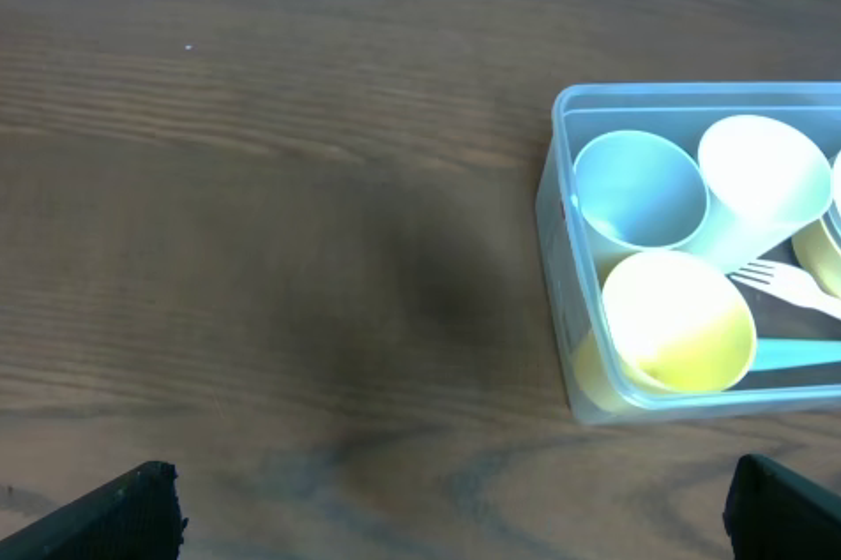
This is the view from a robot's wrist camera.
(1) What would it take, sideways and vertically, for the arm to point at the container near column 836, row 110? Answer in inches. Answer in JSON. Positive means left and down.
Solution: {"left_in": -9.7, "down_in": -0.5}
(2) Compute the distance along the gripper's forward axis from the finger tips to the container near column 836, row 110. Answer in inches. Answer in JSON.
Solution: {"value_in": 11.7}
